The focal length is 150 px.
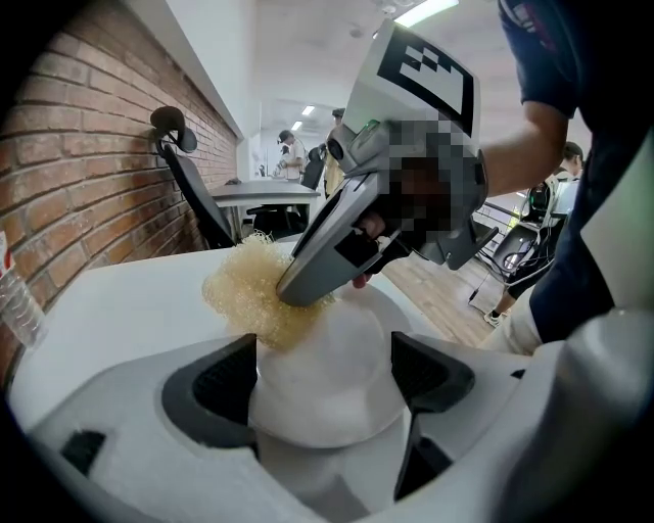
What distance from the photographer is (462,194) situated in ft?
0.22

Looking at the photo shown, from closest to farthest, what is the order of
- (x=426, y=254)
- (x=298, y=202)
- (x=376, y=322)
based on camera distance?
1. (x=426, y=254)
2. (x=376, y=322)
3. (x=298, y=202)

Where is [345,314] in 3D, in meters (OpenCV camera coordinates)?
(0.018, 0.051, 0.145)

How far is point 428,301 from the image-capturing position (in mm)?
1241

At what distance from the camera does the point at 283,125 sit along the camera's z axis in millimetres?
2964

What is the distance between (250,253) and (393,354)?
126 millimetres

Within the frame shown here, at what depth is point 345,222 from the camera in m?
0.09

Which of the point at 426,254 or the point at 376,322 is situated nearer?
the point at 426,254

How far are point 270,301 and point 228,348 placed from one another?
60mm

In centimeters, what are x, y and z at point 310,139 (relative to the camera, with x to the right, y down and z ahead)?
(-45.6, -318.3, 339.4)

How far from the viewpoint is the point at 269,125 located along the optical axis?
2861mm

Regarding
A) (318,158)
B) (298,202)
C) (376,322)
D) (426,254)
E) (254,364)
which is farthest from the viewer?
(318,158)

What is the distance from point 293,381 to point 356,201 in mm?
120

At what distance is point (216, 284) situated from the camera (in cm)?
10.9

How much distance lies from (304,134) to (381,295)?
4.57m

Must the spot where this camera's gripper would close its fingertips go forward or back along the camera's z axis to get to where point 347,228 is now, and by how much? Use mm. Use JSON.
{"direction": "back", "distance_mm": 20}

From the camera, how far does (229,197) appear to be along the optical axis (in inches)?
31.06

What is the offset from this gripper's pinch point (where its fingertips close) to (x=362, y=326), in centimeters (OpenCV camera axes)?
(2.4, 0.6, 2.3)

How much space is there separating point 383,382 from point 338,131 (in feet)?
0.65

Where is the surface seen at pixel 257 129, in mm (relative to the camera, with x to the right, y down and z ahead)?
(-1229, -2309, 2060)

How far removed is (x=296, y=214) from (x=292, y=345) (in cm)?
138.8

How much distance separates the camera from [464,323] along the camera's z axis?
39.66 inches

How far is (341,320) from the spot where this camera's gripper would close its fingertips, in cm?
2.8

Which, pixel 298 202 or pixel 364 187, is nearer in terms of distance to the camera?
pixel 364 187

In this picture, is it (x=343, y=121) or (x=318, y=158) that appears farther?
(x=318, y=158)

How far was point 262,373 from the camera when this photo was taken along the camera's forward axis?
8.7 cm

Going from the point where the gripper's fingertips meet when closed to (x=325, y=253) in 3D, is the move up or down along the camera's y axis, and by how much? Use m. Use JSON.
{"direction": "up", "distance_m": 0.058}
